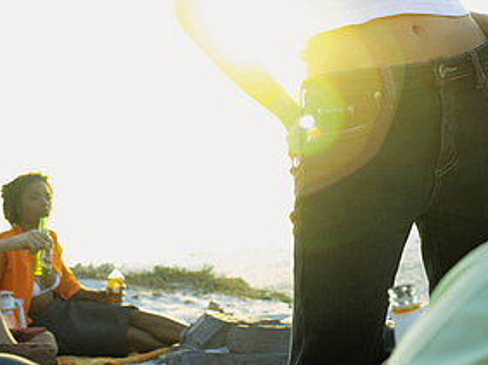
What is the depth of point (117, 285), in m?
8.45
